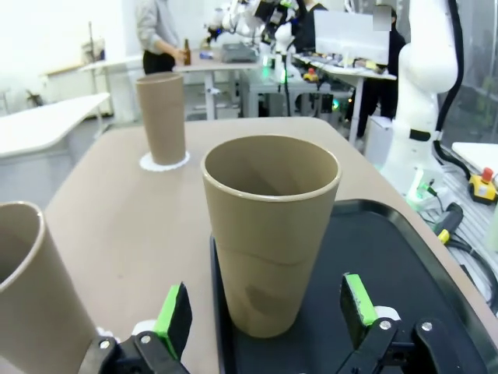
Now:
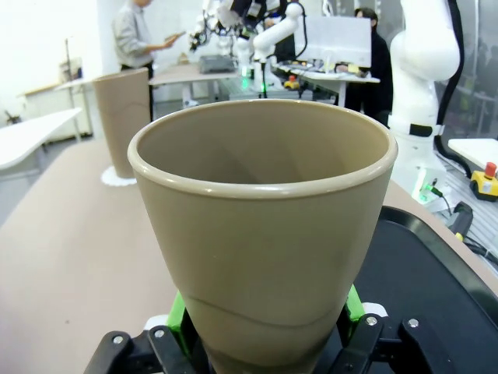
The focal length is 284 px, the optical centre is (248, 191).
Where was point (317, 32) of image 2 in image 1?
[338, 29]
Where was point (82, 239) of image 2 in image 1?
[127, 214]
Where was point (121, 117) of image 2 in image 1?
[161, 115]
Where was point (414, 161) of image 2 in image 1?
[412, 162]
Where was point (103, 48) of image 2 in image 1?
[126, 32]
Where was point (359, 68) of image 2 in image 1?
[377, 64]
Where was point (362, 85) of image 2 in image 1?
[379, 81]
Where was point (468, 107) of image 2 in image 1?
[483, 108]
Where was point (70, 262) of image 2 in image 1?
[119, 231]
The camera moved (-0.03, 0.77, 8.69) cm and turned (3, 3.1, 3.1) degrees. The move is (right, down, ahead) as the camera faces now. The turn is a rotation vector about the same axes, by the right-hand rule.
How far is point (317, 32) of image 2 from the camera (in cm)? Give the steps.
In image 1: (338, 29)
Lens distortion: too large to triangulate
Estimated depth ≈ 179.2 cm
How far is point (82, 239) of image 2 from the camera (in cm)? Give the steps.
In image 1: (127, 214)
Lens distortion: too large to triangulate
Estimated depth ≈ 28.5 cm
